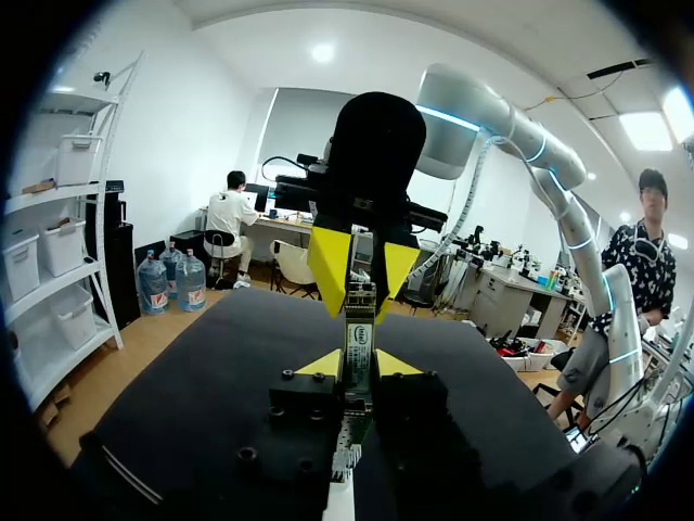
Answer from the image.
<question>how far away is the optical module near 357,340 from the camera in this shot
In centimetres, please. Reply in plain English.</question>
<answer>Measured from the camera, the optical module near 357,340 is 10.6 cm away.</answer>
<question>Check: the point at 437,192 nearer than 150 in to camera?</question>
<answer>yes</answer>
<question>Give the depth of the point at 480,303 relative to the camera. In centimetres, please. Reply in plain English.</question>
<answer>The distance from the camera to the point at 480,303 is 184.5 cm.</answer>
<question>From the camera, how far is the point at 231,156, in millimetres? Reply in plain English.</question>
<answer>The estimated depth of the point at 231,156 from the camera is 2509 mm.</answer>
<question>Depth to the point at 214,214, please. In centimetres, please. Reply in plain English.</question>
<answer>In this image, the depth of the point at 214,214 is roughly 183.4 cm.</answer>
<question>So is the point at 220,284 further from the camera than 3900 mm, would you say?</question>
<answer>no</answer>
